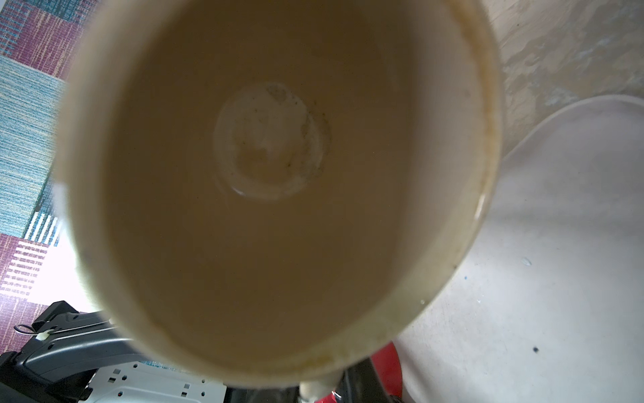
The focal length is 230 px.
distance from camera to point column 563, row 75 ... 0.18 metres.
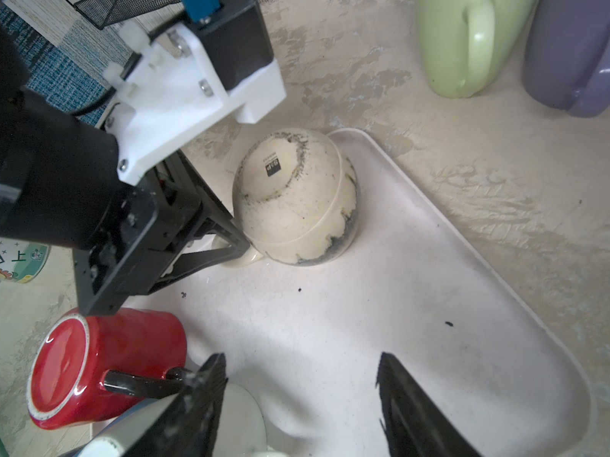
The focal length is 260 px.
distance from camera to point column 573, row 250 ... 0.17 metres.
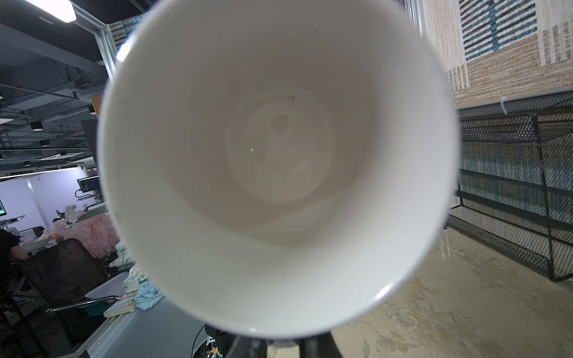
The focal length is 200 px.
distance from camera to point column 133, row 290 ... 0.82 metres.
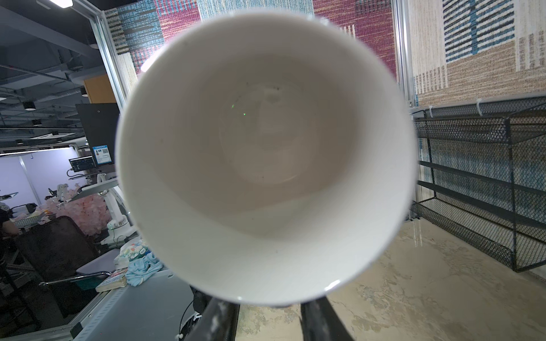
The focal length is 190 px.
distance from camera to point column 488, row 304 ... 0.41 metres.
